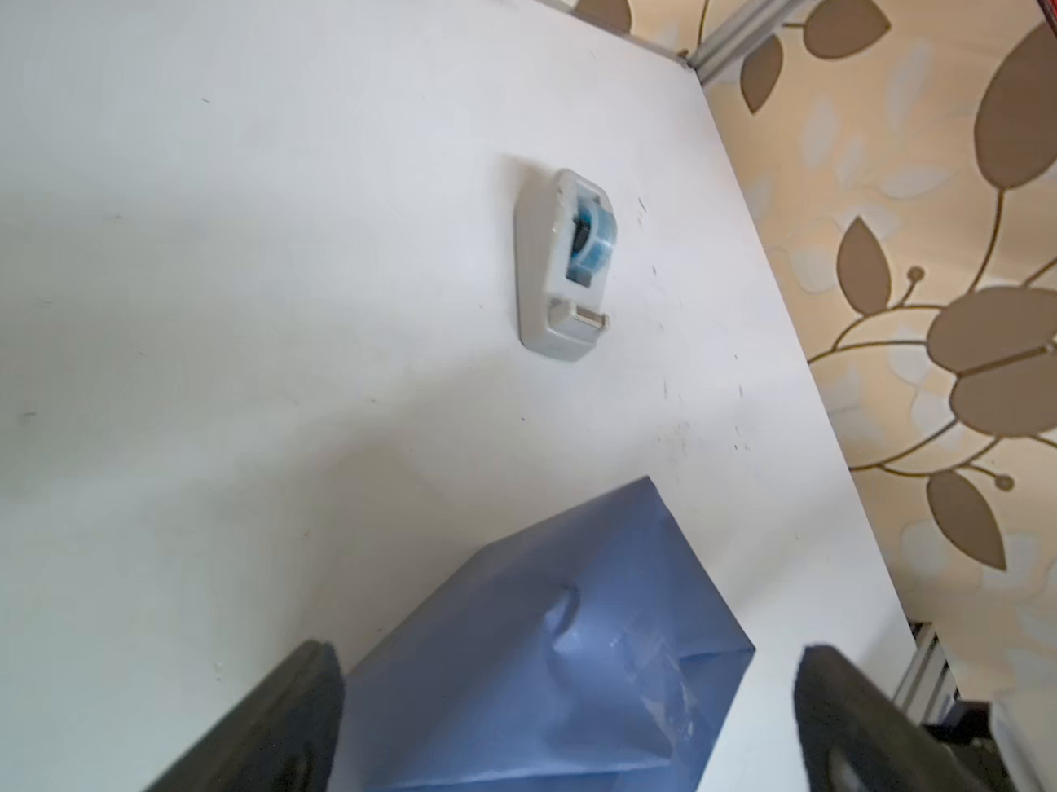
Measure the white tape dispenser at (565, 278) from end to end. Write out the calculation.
Physical size ≈ 12.1 cm
Endpoints: (565, 170), (565, 359)
Size in pixels = 359 − 170 = 189 px
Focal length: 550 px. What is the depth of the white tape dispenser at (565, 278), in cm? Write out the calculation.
Depth = focal length × physical size / size in pixels = 550 × 12.1 / 189 = 35.2 cm
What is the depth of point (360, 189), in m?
0.321
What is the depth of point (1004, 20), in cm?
54.5
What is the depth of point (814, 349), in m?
0.712
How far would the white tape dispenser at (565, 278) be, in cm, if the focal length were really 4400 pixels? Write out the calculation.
Depth = focal length × physical size / size in pixels = 4400 × 12.1 / 189 = 281.7 cm
